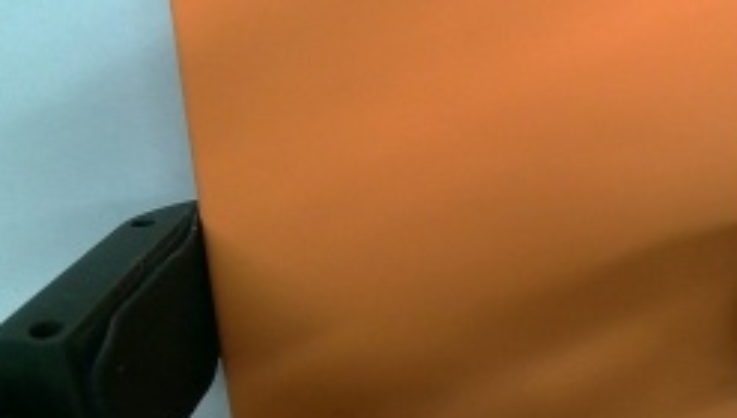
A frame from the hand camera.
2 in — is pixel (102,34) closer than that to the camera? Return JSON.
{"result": false}

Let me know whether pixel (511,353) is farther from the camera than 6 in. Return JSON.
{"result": false}

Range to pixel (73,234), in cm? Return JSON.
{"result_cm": 10.5}

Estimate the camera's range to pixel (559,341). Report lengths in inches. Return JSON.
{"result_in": 3.3}

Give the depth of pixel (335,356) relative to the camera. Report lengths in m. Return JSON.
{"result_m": 0.087}

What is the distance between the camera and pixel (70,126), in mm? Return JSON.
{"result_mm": 103}

